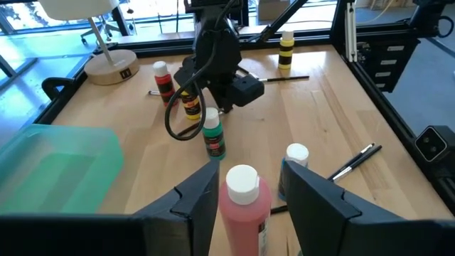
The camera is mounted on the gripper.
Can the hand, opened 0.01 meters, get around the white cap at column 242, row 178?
Nope.

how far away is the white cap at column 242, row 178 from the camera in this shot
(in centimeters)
Estimated at 18.9 centimeters.

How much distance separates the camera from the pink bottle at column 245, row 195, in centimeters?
About 18.4 centimeters from the camera.

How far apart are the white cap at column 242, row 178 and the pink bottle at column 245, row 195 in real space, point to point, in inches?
It comes to 0.6 inches.

